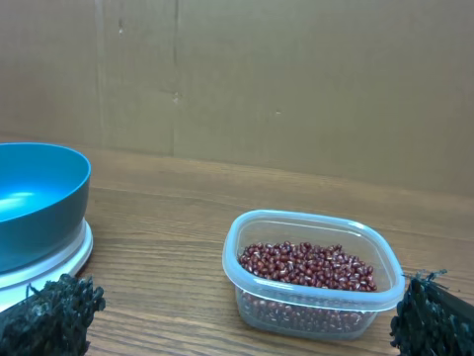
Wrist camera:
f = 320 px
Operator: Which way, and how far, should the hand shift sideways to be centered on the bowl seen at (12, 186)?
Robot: 272 mm left, roughly.
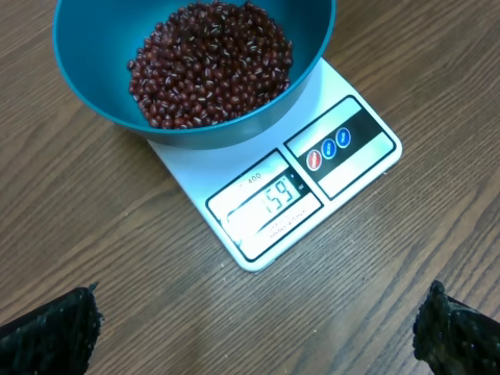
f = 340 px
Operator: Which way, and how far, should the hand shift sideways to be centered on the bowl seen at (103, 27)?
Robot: 111 mm left, roughly.
